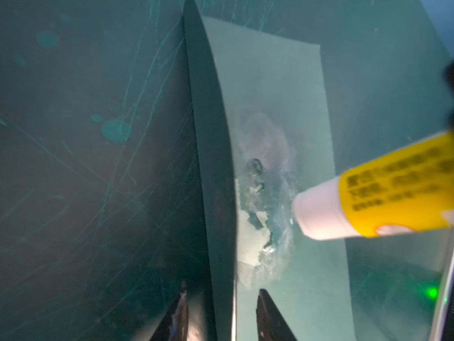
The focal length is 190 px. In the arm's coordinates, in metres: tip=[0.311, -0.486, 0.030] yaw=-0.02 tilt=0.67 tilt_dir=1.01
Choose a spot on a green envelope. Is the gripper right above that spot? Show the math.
Green envelope: at (272, 88)
Going straight down, the gripper lands at: (219, 284)
Error right in the image ~ 0.040 m
Error up in the image ~ 0.111 m
Image right, in the arm's axes = (cos(yaw), sin(yaw)) = (cos(-0.02), sin(-0.02)) = (1.000, -0.020)
Image up, in the arm's axes = (-sin(yaw), cos(yaw)) = (0.020, 1.000)
Move = error right * image right + error up * image up = 0.040 * (1.000, -0.020) + 0.111 * (0.020, 1.000) = (0.042, 0.110) m
New position = tip + move = (0.311, -0.486) + (0.042, 0.110) = (0.353, -0.376) m
Length of the move = sqrt(0.042**2 + 0.110**2) = 0.118 m
Lined up (within 0.02 m)? 0.118 >= 0.02, so no
